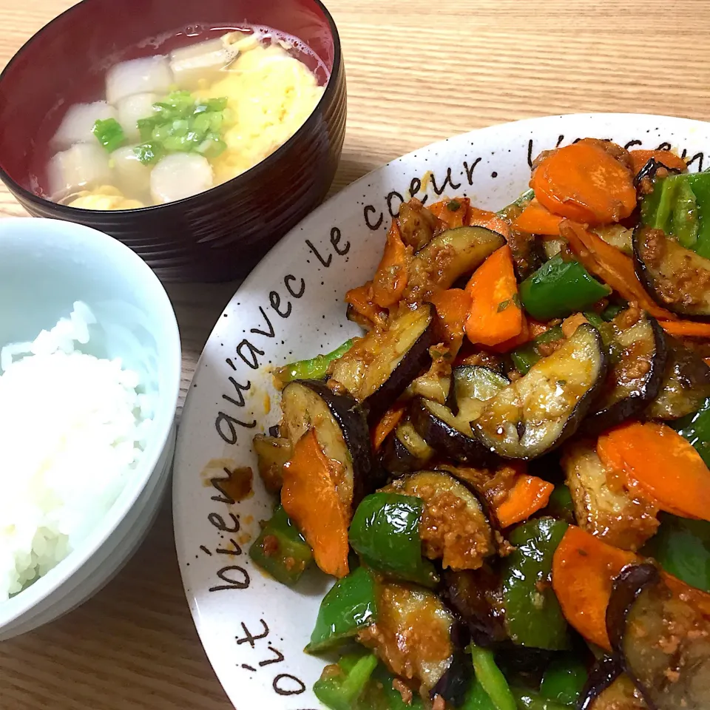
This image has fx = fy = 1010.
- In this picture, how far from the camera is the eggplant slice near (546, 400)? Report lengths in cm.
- It's 34.1 cm away.
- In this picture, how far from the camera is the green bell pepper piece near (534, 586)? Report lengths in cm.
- It's 32.6 cm away.
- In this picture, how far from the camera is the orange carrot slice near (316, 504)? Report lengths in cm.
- It's 35.6 cm away.
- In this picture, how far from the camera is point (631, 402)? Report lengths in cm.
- It's 33.4 cm away.
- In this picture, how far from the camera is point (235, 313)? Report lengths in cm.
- It's 39.5 cm away.
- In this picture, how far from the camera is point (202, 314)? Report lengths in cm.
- It's 44.8 cm away.
